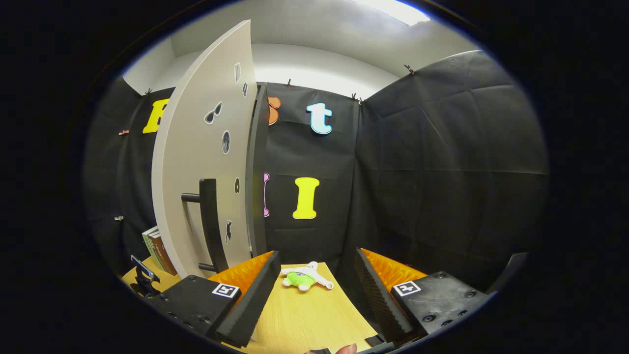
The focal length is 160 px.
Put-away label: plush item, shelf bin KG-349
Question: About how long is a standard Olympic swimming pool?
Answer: A standard Olympic swimming pool is 50 metres long.

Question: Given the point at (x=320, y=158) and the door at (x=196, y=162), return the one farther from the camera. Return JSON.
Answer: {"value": "point at (x=320, y=158)"}

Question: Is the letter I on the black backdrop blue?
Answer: No, it's yellow.

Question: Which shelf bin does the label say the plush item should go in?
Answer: Bin KG-349

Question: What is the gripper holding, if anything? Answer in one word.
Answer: Nothing

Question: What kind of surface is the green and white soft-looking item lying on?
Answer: It is lying on a light wood-coloured surface.

